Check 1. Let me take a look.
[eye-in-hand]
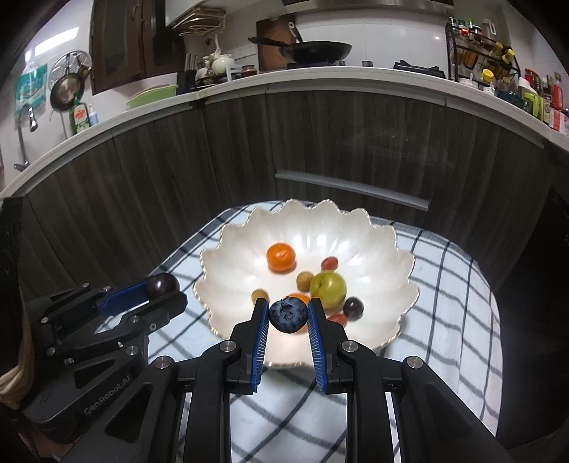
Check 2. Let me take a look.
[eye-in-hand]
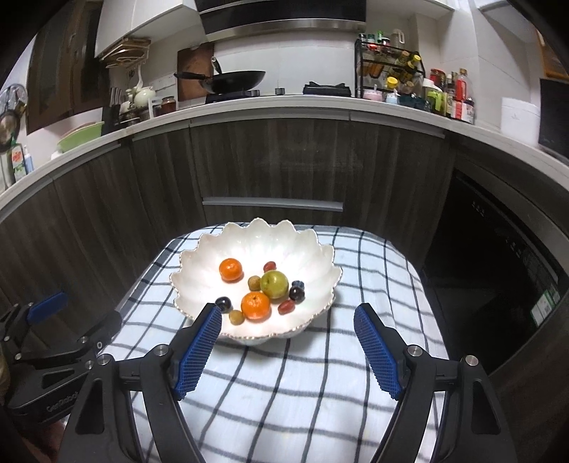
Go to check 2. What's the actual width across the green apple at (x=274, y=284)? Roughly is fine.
47 millimetres
